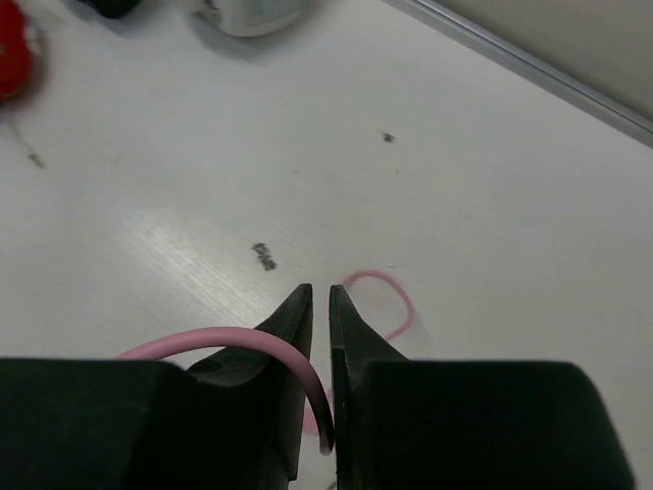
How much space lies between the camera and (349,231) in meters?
0.368

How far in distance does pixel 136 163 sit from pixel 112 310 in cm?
14.0

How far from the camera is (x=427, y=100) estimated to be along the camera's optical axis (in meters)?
0.410

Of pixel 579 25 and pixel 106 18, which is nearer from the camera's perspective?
pixel 579 25

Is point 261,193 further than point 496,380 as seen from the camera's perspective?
Yes

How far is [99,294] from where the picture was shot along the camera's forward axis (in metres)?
0.346

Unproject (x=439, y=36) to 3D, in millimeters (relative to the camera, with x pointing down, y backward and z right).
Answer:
(-225, -434, 113)

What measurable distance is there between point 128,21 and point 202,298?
0.319 m

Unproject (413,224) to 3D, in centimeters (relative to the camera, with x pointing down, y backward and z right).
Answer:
(-1.7, -37.1, 7.2)

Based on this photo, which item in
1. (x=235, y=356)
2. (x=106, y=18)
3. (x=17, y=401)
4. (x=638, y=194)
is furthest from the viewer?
(x=106, y=18)

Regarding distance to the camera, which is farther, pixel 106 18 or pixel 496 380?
pixel 106 18

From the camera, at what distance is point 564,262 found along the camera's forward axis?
0.363 m

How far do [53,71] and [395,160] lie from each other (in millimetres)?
365

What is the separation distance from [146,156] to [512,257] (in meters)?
0.358

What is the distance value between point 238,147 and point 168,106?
87 mm

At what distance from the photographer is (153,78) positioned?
411 mm

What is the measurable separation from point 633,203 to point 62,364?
0.468 meters

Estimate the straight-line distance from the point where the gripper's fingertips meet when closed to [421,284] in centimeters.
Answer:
22.2

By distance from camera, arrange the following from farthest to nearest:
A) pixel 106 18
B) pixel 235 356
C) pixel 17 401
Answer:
pixel 106 18, pixel 235 356, pixel 17 401

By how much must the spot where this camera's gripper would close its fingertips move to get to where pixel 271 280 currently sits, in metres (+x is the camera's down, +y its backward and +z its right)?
(0.014, -0.204, -0.050)

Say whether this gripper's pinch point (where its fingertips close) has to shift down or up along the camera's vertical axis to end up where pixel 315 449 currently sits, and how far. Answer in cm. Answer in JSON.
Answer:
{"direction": "down", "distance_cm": 14.5}

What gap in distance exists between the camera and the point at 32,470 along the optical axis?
29 millimetres

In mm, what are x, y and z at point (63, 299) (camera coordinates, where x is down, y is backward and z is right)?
(50, -345, -236)

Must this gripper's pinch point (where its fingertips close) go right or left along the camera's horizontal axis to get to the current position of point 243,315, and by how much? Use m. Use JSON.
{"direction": "left", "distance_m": 0.073}

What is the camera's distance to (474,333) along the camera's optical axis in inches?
13.51

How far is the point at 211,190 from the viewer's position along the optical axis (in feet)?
1.234

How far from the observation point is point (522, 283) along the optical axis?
1.169 feet
